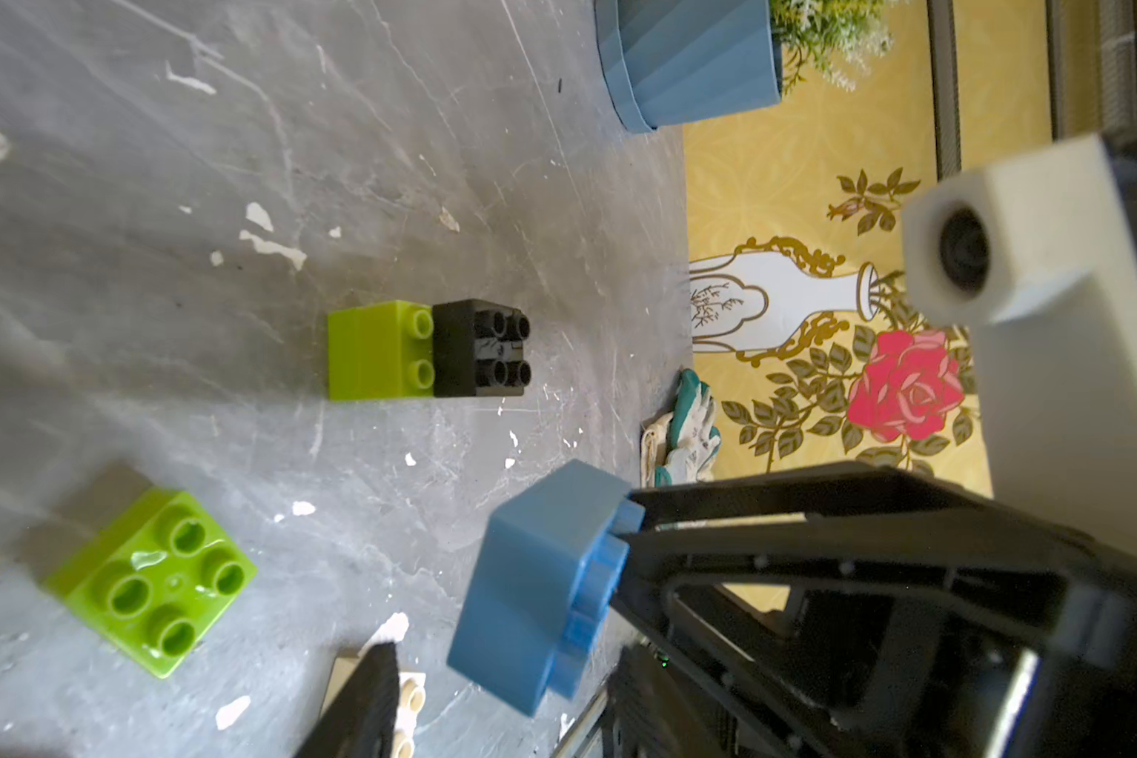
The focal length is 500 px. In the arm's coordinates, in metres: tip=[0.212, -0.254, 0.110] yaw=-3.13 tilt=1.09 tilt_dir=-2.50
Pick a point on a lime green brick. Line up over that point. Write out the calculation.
Lime green brick: at (153, 582)
Where the gripper would land: (217, 586)
Error right in the picture ≈ -0.025 m
Error up in the picture ≈ 0.009 m
Picture right, in the arm's axes = (cos(yaw), sin(yaw)) = (cos(-3.13), sin(-3.13)) = (-1.000, -0.012)
Picture up, in the arm's axes = (-sin(yaw), cos(yaw)) = (0.012, -1.000)
Move = error right × picture right + error up × picture up = -0.025 × (-1.000, -0.012) + 0.009 × (0.012, -1.000) = (0.025, -0.009) m
Target = tip + move = (0.212, -0.254) + (0.025, -0.009) = (0.237, -0.263) m
Length of the move = √(0.025² + (-0.009)²) = 0.027 m
Lined up before the move (within 0.02 m)? 0.027 ≥ 0.02, so no
